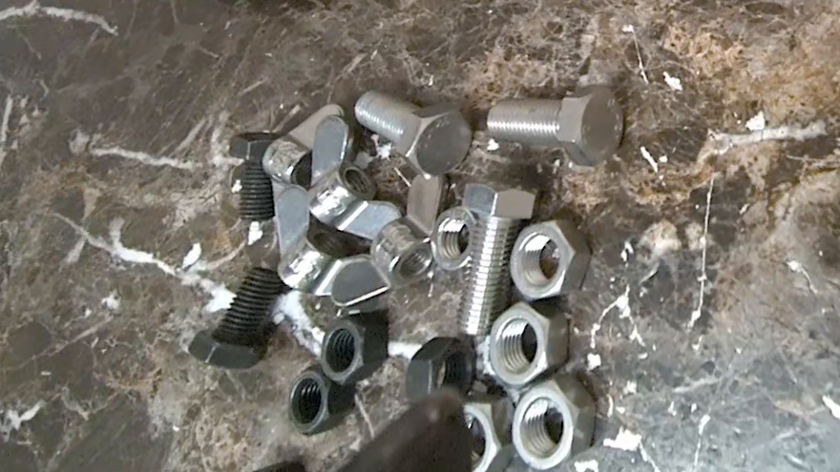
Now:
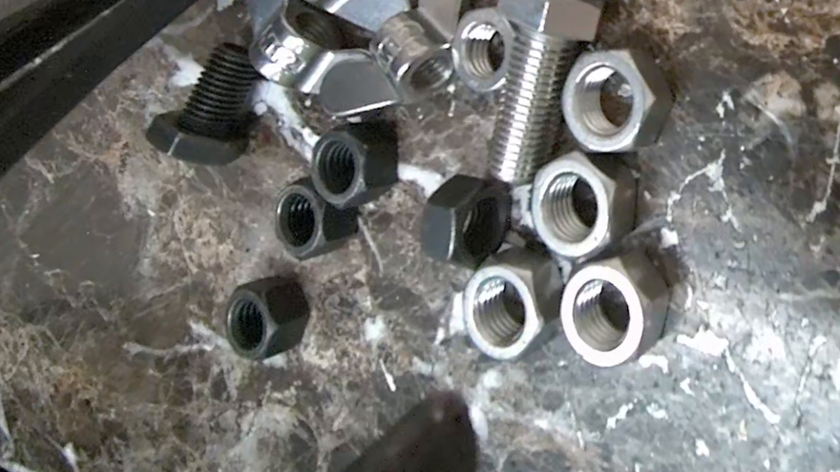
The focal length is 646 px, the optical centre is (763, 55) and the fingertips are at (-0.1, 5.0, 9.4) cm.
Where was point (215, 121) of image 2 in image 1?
[243, 331]
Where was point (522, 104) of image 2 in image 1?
[482, 272]
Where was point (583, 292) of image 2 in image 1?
[529, 410]
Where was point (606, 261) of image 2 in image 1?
[545, 383]
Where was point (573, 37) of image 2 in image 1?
[516, 217]
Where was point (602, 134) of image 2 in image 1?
[539, 285]
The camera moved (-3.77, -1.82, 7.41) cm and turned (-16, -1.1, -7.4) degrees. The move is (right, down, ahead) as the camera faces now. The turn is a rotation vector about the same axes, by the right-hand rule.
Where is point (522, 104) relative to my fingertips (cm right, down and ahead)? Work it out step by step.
Match in image 1: (482, 272)
Lens distortion: small, but non-square pixels can throw off triangulation
Depth by eye ≈ 16.3 cm
Right of the camera = (x - centre x) * depth / focal length = (522 - 763) * 16.3 / 646 = -6.1 cm
Down from the camera = (y - centre y) * depth / focal length = (104 - 55) * 16.3 / 646 = 1.2 cm
From the fingertips = (right, down, depth) - fingertips = (-6.1, 1.2, 16.3) - (-0.1, 5.0, 9.4) = (-6.0, -3.8, 6.9) cm
Between the fingers? no
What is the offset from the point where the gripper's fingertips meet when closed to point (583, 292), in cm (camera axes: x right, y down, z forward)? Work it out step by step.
Match in image 1: (529, 410)
Lens distortion: small, but non-square pixels can throw off triangulation
Depth by eye ≈ 16.0 cm
Right of the camera ≈ -4.5 cm
Down from the camera ≈ 5.5 cm
From the fingertips = (right, down, depth) - fingertips = (-4.5, 5.5, 16.0) - (-0.1, 5.0, 9.4) = (-4.4, 0.5, 6.6) cm
Between the fingers? no
